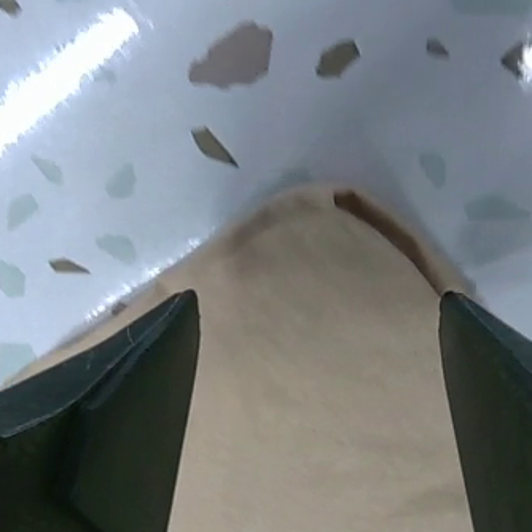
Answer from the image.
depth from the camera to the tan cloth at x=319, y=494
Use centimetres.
around 21 cm
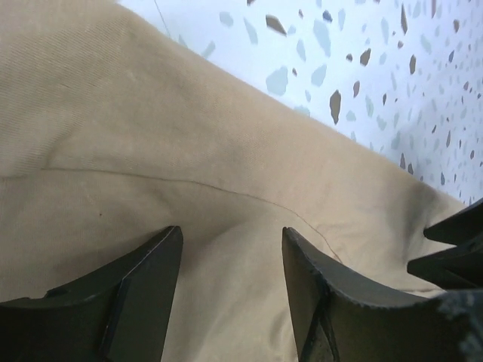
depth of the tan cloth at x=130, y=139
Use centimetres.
around 12 cm
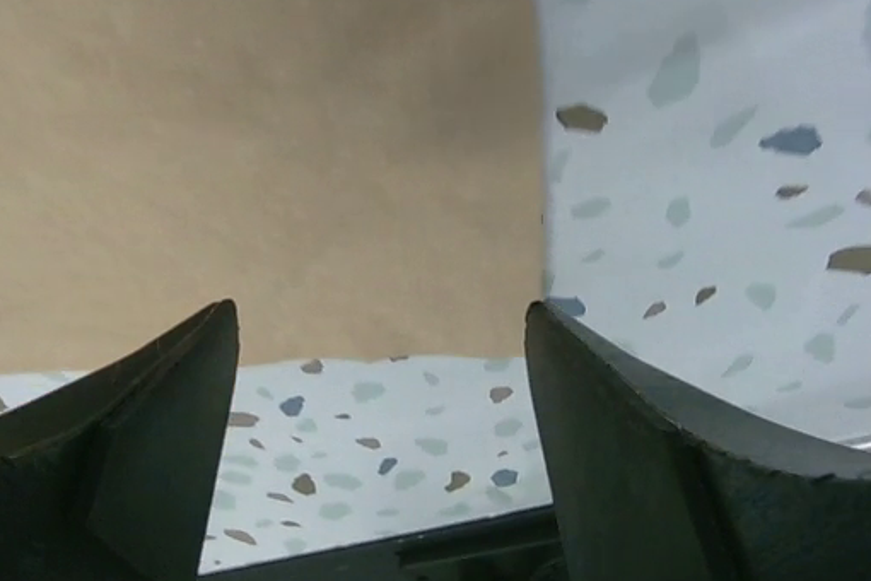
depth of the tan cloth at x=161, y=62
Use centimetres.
around 18 cm
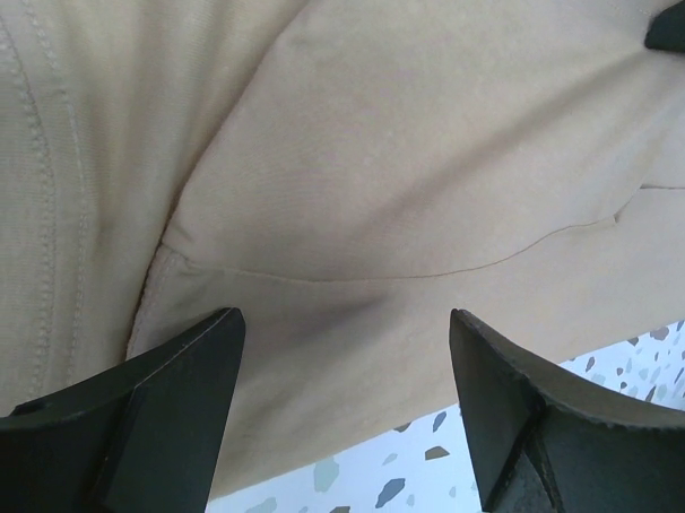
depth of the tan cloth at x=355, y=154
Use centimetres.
around 16 cm
